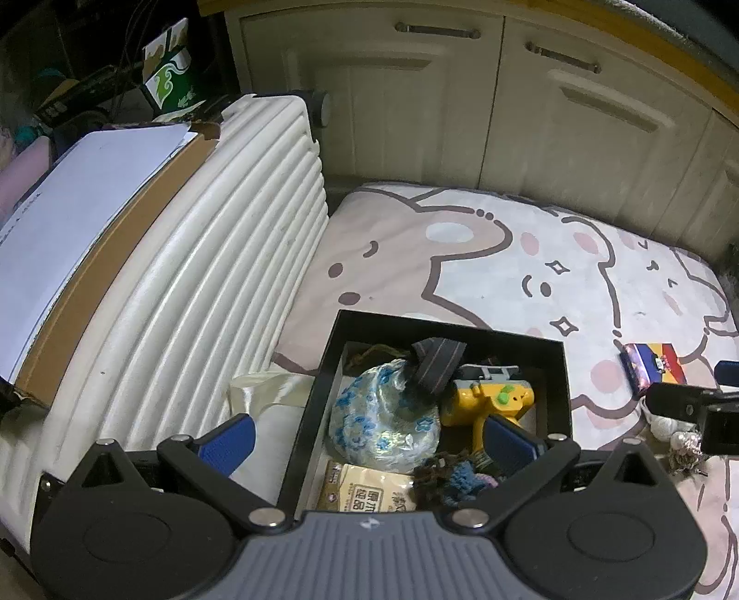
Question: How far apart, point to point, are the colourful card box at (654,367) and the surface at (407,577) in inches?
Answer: 16.1 in

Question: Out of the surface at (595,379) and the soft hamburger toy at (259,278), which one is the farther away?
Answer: soft hamburger toy not found

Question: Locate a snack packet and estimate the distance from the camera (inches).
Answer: (370,492), 9.4 in

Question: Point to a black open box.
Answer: (565,393)

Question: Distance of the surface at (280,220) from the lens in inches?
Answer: 13.1 in

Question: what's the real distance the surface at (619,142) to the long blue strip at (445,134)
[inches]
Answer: no long blue strip in this image

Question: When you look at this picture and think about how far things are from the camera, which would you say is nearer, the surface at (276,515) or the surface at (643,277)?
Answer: the surface at (276,515)

